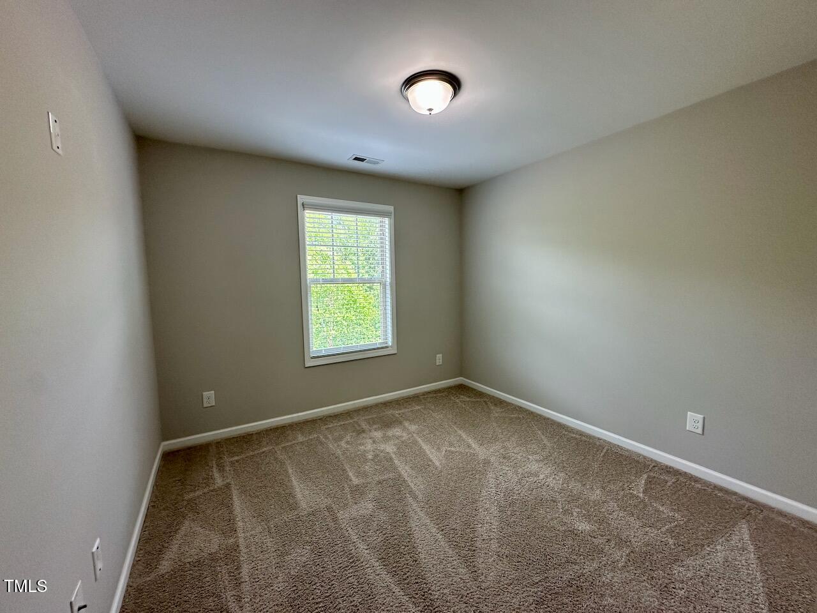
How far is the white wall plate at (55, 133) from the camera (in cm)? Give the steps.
Edges: (52, 113), (57, 153)
Physical size: about 12.9 cm
Size in the image = sqrt((57 - 52)^2 + (153 - 113)^2) = 40 px
Focal length: about 330 px
Distance = focal length * physical size / size in the image = 330 * 12.9 / 40 = 106.4 cm
